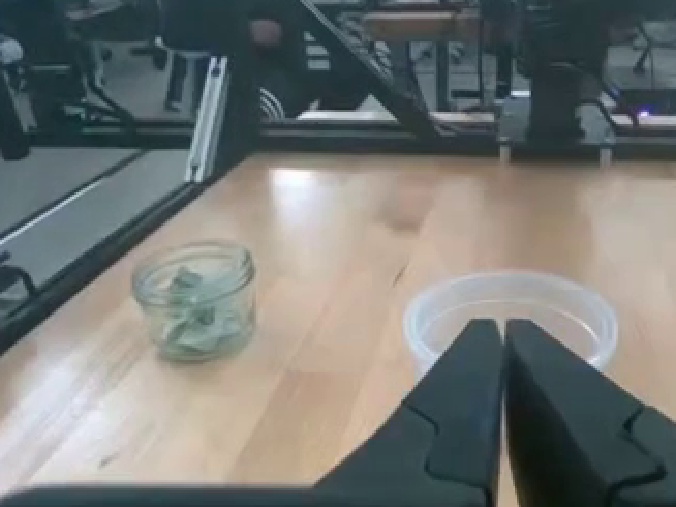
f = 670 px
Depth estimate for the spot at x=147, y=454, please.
0.344 meters
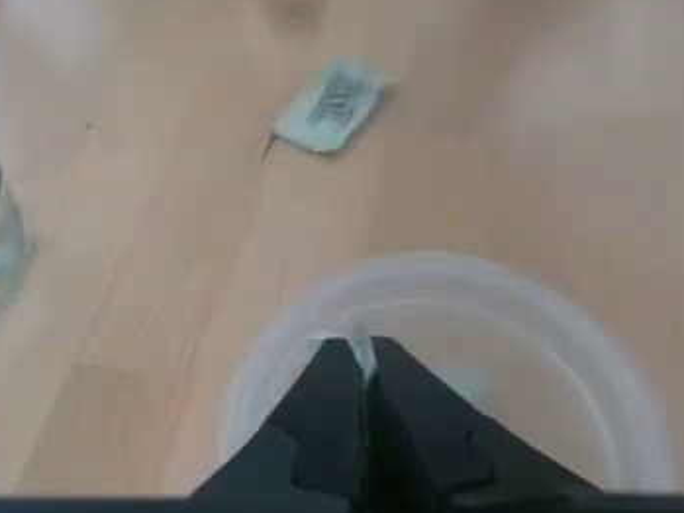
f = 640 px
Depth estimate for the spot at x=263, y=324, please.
0.228 meters
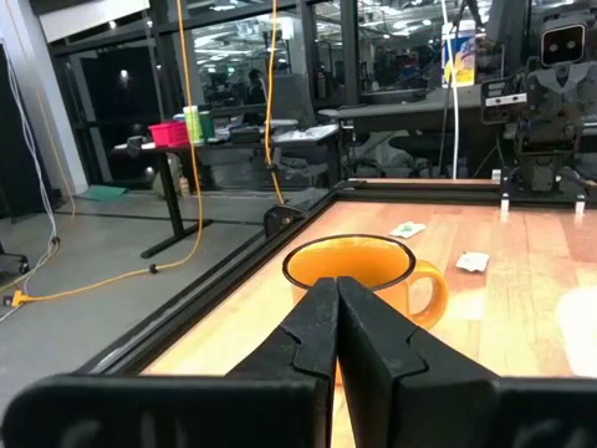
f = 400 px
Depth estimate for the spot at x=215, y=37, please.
3.835 meters
